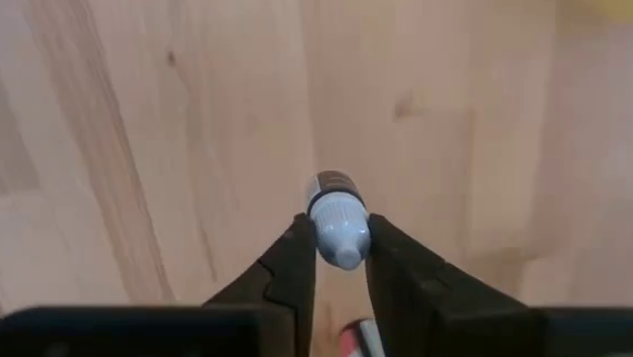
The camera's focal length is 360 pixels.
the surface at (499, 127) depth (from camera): 0.210 meters
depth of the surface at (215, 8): 0.159 meters
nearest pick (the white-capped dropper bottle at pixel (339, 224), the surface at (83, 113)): The white-capped dropper bottle at pixel (339, 224)
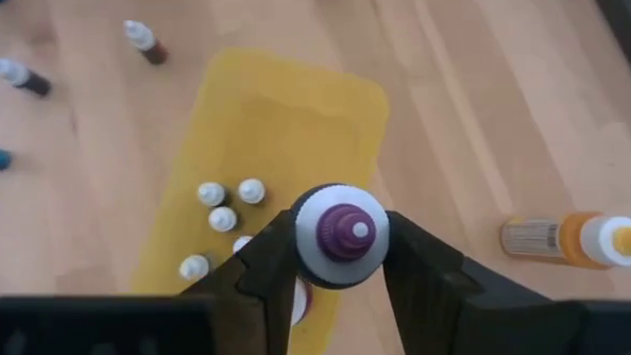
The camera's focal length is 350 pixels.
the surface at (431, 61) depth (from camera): 0.299 meters
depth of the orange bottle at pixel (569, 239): 0.203 meters
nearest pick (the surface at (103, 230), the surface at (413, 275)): The surface at (413, 275)
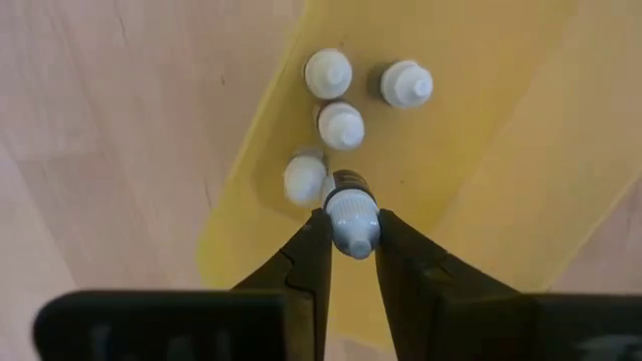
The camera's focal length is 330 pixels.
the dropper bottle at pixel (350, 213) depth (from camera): 0.097 meters
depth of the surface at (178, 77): 0.143 meters
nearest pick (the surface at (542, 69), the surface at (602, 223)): The surface at (542, 69)
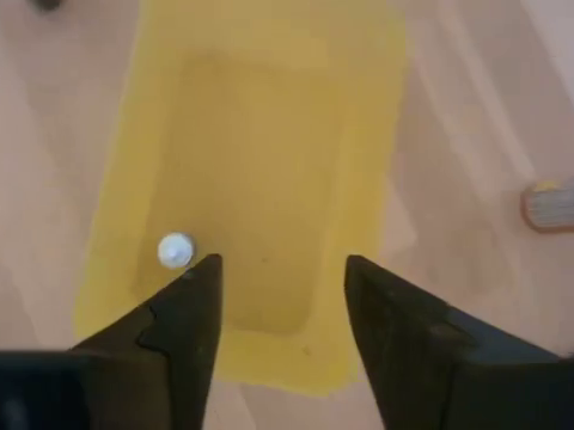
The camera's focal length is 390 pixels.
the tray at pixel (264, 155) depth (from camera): 0.237 meters
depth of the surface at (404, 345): 0.080 meters
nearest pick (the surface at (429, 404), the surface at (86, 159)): The surface at (429, 404)
